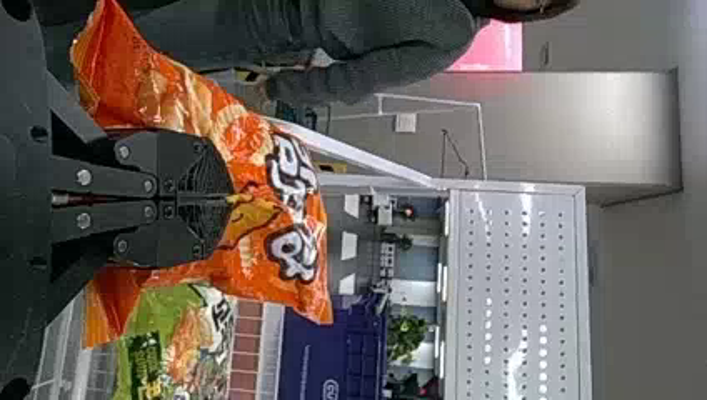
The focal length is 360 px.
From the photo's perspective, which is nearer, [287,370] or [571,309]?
[571,309]

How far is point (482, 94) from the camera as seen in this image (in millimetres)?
2200

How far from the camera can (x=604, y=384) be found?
2612 mm

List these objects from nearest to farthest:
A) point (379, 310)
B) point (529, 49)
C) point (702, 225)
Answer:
point (379, 310) → point (702, 225) → point (529, 49)

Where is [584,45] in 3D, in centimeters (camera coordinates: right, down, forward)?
(151.6, -100.5, 234.8)

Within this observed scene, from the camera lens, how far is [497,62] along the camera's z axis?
7.375 ft

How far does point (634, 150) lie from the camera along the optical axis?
6.593 feet

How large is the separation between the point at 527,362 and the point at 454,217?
22.6 centimetres

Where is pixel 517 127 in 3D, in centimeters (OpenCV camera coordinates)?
(97.2, -42.2, 213.1)

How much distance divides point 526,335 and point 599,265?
2780mm

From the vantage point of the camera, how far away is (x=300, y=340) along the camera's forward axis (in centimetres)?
118.2

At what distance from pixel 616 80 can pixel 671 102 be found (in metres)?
0.308

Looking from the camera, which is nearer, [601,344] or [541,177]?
[541,177]

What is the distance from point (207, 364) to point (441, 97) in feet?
6.932

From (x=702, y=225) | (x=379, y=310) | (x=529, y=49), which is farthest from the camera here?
(x=529, y=49)

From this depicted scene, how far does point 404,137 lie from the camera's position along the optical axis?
2.219 meters

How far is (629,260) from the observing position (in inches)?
93.72

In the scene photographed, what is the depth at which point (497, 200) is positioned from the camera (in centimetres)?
53.3

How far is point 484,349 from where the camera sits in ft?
1.663

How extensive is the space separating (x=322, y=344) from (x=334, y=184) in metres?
0.771

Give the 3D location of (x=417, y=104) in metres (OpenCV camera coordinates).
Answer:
(0.396, -0.585, 2.234)

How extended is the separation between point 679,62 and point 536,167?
984mm

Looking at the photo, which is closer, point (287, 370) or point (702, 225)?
point (287, 370)
